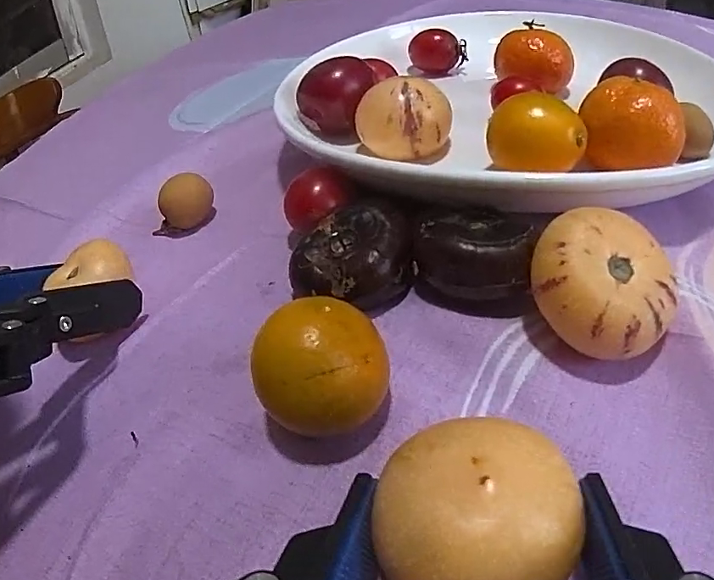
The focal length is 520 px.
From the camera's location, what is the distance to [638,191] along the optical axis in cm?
16.4

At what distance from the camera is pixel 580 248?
0.137 metres

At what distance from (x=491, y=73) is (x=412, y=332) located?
8.99 inches

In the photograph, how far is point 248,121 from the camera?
0.350 meters

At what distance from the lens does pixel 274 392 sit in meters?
0.135

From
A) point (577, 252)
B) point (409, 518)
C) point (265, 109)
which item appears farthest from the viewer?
point (265, 109)

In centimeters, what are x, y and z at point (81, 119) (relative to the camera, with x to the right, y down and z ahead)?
(-32.0, -19.7, 51.2)

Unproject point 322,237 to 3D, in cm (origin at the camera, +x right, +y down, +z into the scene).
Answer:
(-1.3, -1.9, 18.6)

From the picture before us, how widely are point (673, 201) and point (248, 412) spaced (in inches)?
7.74

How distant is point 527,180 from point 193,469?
0.462 feet

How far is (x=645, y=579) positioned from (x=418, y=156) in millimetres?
199

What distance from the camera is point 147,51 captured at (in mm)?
1346

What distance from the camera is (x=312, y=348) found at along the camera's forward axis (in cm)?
13.2

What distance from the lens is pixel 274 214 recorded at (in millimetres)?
247

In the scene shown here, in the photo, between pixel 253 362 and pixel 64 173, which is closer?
pixel 253 362

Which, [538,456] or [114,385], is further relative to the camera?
[114,385]

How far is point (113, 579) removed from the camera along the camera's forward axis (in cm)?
12.6

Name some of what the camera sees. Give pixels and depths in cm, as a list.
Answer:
- striped melon (604, 282): 13.3 cm
- red tomato (315, 197): 20.3 cm
- small brown fruit (186, 197): 24.2 cm
- dish (527, 193): 16.9 cm
- round pale orange fruit (478, 505): 8.9 cm
